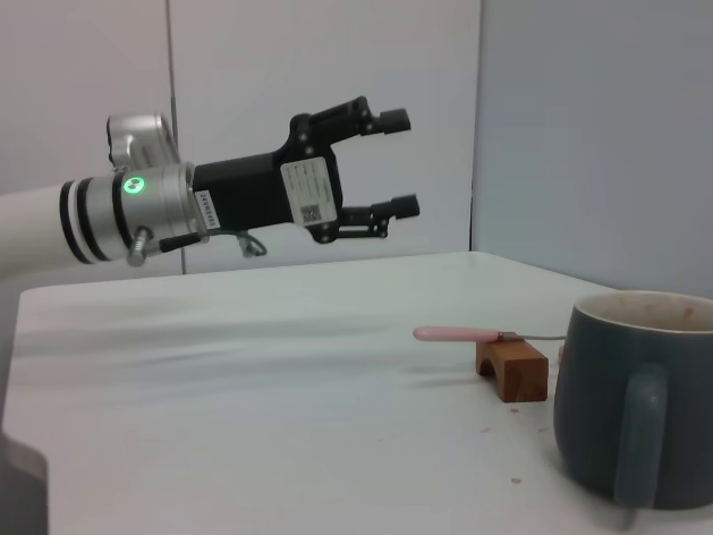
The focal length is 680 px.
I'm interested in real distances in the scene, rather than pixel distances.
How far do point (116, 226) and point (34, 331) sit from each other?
0.624ft

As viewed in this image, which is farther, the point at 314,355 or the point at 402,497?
the point at 314,355

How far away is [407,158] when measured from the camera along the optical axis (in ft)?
3.11

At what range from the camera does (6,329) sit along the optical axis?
0.79m

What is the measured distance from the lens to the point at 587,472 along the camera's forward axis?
0.33 meters

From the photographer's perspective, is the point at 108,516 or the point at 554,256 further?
the point at 554,256

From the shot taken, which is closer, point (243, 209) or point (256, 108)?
point (243, 209)

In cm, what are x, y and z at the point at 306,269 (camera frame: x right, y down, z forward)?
(-6.4, 0.2, 88.2)

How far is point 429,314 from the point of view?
664 millimetres

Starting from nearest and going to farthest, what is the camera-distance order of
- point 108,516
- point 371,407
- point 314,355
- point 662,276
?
point 108,516 → point 371,407 → point 314,355 → point 662,276

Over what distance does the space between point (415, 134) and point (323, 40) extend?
176 millimetres

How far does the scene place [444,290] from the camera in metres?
0.77

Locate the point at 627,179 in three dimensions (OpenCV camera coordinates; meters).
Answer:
(0.295, -0.096, 0.750)

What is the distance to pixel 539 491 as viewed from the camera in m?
0.34

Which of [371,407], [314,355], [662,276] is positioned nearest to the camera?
[371,407]

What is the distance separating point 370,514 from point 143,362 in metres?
0.27

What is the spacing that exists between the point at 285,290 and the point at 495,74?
42.7 cm

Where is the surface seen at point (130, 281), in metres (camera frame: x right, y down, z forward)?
(-0.263, 0.017, 0.807)

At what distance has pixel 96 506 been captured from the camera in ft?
1.06

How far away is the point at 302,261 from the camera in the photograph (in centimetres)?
92.0

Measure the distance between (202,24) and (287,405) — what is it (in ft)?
1.79

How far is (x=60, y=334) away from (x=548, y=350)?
409 millimetres

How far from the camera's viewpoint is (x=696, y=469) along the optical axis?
0.31 m
